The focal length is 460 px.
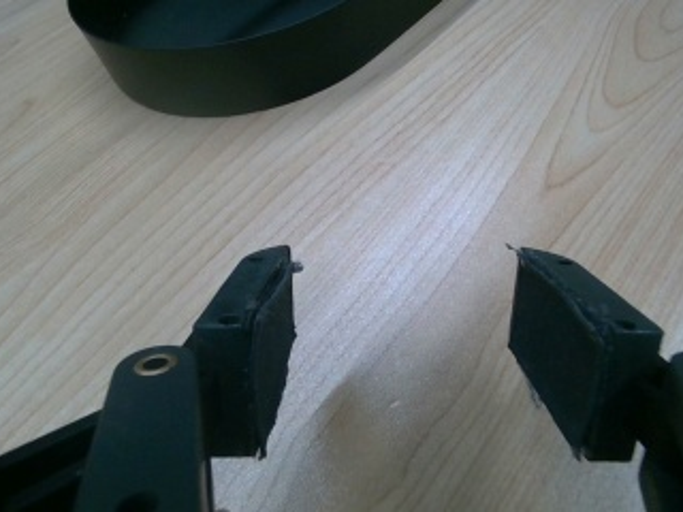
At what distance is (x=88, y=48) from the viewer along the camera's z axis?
0.242 metres

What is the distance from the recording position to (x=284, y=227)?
0.511 ft

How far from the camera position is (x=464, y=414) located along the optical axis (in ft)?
0.372

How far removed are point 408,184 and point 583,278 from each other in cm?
8.2

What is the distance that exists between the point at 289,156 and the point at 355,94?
0.132 ft

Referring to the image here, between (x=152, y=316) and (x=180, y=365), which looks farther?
(x=152, y=316)

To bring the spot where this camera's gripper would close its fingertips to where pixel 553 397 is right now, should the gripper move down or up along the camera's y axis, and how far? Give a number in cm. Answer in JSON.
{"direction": "down", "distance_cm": 1.8}

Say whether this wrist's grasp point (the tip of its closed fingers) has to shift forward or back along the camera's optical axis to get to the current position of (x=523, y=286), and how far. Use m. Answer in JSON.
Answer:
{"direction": "back", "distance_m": 0.021}

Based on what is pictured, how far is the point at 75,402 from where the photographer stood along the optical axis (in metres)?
0.133

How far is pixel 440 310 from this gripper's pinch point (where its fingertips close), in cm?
2.3

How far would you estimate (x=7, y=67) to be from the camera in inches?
9.61

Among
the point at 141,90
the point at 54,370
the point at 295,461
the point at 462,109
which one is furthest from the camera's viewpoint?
the point at 141,90

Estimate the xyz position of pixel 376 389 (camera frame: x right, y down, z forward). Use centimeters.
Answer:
(0.9, 3.5, 12.1)

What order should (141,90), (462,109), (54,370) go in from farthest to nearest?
(141,90) > (462,109) > (54,370)

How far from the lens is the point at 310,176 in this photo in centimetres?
16.7

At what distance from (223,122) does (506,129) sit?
11.1 cm

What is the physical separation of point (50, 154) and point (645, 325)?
0.718ft

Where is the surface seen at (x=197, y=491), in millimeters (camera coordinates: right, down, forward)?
(-15, 24, 48)

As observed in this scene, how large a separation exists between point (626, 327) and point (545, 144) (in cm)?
10.4

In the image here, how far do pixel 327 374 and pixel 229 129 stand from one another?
112 mm

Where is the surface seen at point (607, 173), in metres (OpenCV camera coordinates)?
(0.086, -0.027, 0.146)

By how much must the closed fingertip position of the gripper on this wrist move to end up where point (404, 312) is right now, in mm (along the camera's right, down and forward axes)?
(4, 8, 18)

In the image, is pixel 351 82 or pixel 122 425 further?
pixel 351 82

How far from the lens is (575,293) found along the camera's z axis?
0.077 meters

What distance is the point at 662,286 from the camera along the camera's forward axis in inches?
4.81

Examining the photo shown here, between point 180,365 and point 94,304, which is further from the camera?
point 94,304

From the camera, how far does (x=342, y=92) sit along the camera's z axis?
0.621 feet
